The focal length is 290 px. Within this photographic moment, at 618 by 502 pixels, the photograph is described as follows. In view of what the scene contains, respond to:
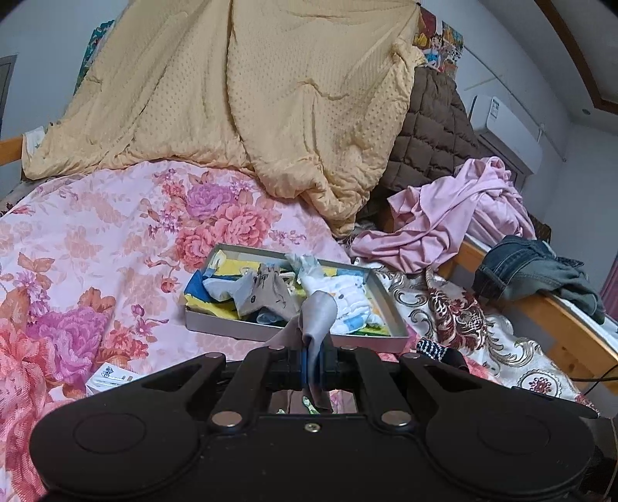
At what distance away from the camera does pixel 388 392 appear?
0.072 meters

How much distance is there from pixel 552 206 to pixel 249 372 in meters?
3.188

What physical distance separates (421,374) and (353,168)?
2.694ft

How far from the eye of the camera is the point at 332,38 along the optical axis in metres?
0.929

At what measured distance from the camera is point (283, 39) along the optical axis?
87.0 centimetres

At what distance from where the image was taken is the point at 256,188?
0.777 meters

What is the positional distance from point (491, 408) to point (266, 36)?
4.016 ft

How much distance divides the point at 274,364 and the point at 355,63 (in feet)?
4.013

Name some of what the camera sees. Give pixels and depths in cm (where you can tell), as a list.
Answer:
- grey cloth (316,316)
- shallow grey box (245,329): 40.6 cm
- small white packet (112,380)
- yellow quilt (247,96): 82.9 cm
- taupe sock (267,295): 45.1 cm
- white baby cloth (347,295): 49.3 cm

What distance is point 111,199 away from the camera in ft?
1.695

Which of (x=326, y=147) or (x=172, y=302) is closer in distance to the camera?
(x=172, y=302)

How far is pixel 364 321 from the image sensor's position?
489 millimetres

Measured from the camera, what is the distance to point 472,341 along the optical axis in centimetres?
43.8

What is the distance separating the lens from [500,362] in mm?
396

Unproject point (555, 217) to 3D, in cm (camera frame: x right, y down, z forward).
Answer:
(237.7, -48.5, 205.9)

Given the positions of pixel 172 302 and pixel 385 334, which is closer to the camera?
pixel 172 302

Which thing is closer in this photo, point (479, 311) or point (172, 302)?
point (172, 302)

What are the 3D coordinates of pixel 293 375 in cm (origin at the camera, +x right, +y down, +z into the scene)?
(-0.7, 3.9, 9.9)
